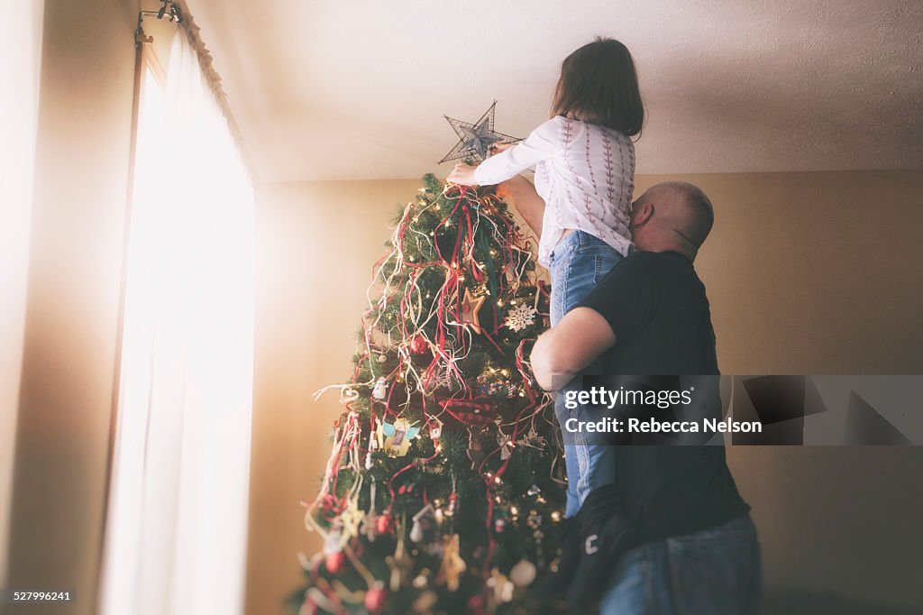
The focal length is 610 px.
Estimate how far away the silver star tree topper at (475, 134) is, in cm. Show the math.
Endpoints: (438, 163), (519, 138)
Real size ≈ 25.9 cm
Size in the image = sqrt((519 - 438)^2 + (163 - 138)^2) = 85 px
Depth = focal length * real size / size in the image = 610 * 25.9 / 85 = 185.9 cm
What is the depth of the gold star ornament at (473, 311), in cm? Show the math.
Endpoints: (483, 295), (477, 333)
Real size ≈ 10.1 cm
Size in the image = sqrt((483 - 477)^2 + (333 - 295)^2) = 38 px
Depth = focal length * real size / size in the image = 610 * 10.1 / 38 = 162.1 cm
